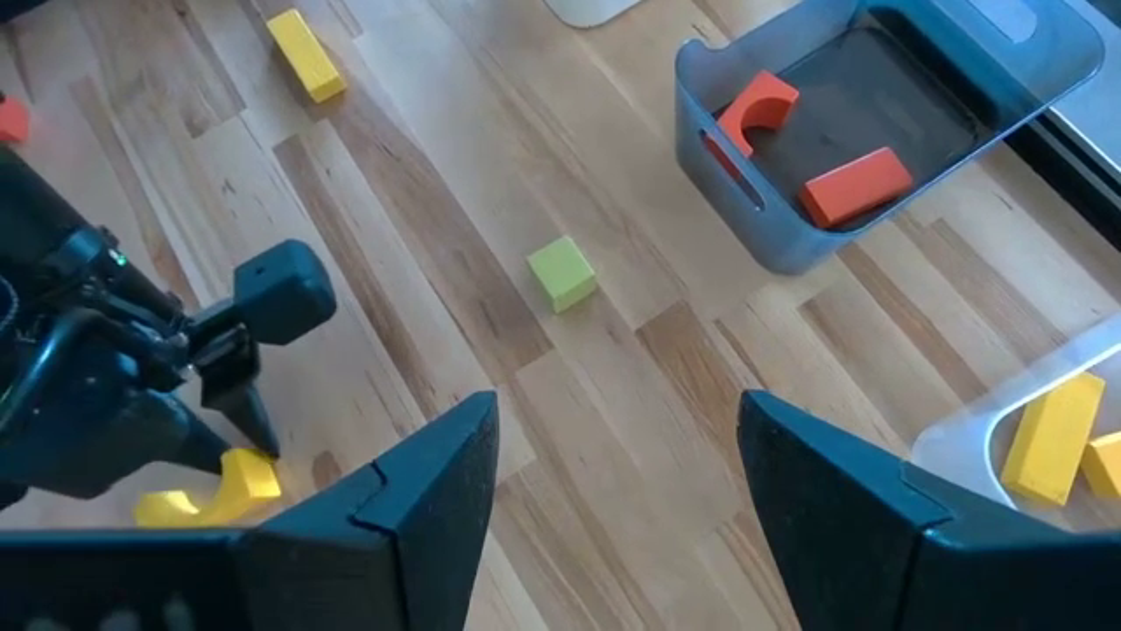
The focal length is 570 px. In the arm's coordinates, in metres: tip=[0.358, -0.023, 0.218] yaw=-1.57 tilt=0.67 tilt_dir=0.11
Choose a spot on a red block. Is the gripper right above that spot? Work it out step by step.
Red block: at (866, 183)
Where the gripper would land: (624, 467)
Offset right in the image ≈ 0.153 m
Offset up in the image ≈ 0.166 m
Image right, in the arm's axes = (cos(yaw), sin(yaw)) = (cos(-1.57), sin(-1.57)) = (0.001, -1.000)
Image up, in the arm's axes = (-sin(yaw), cos(yaw)) = (1.000, 0.001)
Move = offset right × image right + offset up × image up = 0.153 × (0.001, -1.000) + 0.166 × (1.000, 0.001) = (0.166, -0.153) m
New position = tip + move = (0.358, -0.023) + (0.166, -0.153) = (0.524, -0.176) m
Distance to move = √(0.166² + (-0.153)²) = 0.226 m
Lined up (within 0.02 m)? 0.226 ≥ 0.02, so no
